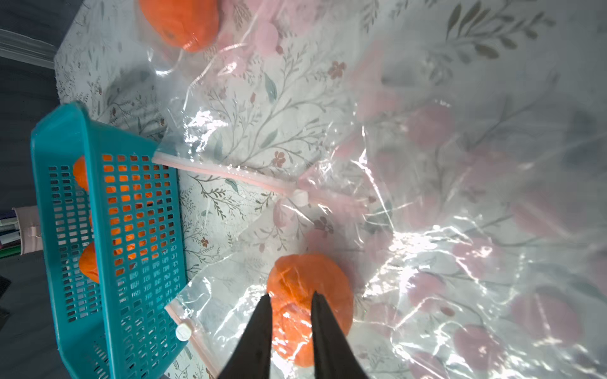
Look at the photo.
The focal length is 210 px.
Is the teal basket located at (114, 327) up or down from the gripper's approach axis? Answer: down
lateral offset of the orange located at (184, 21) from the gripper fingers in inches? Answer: 4.2 left
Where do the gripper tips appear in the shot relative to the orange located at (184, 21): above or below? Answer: below
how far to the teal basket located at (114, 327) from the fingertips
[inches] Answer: 9.8
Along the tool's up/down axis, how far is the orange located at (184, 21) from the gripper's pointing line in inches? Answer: 5.1 up
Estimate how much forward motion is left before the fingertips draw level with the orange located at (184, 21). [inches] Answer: 7.3
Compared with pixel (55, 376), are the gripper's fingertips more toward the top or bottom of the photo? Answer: top
